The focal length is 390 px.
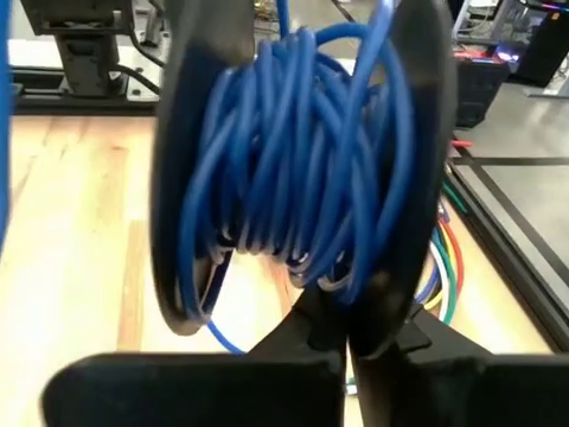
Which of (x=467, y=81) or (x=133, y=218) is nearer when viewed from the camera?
(x=133, y=218)

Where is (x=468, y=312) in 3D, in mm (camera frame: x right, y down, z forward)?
(150, 80, 301)

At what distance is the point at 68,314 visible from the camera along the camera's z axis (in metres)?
0.27

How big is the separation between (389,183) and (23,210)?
13.66 inches

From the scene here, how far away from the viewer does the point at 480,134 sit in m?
2.12

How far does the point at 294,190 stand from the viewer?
0.08 meters

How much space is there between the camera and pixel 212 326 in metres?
0.27

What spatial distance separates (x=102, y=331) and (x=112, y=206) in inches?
4.68

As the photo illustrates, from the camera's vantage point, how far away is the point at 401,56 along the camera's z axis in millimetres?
70

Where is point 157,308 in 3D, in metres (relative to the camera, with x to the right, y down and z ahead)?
(-0.090, 0.068, 0.278)

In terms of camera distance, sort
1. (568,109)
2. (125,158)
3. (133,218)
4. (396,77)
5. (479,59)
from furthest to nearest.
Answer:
1. (568,109)
2. (479,59)
3. (125,158)
4. (133,218)
5. (396,77)

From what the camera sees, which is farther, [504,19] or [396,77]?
[504,19]

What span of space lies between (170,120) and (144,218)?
0.950 ft

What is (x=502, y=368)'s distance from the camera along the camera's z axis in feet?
0.11

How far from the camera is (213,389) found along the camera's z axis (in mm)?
35

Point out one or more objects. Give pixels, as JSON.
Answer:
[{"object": "thin blue cord", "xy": [300, 155]}]

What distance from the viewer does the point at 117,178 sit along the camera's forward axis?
0.37 metres

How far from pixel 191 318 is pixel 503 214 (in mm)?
1856
